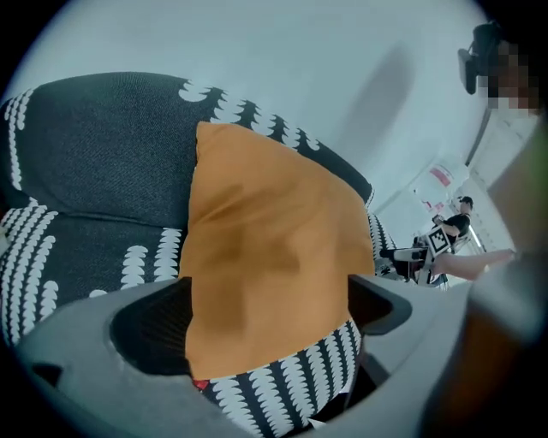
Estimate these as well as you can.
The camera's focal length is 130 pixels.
<question>What's the camera's distance to the point at (281, 235)? Round it. Answer in a sentence.</question>
<answer>The distance from the camera to the point at (281, 235) is 17 centimeters.</answer>
<question>Is the point at (300, 165) at a shallower depth than the pillow seen at (266, 239)?</question>
<answer>no</answer>
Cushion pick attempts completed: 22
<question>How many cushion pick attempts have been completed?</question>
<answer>22 cushion pick attempts have been completed.</answer>
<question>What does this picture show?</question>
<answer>A gripper holds an orange cushion in front of a dark sofa with a white pattern, with a person sitting in the background on the right.</answer>
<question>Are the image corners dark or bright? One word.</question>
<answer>Dark</answer>
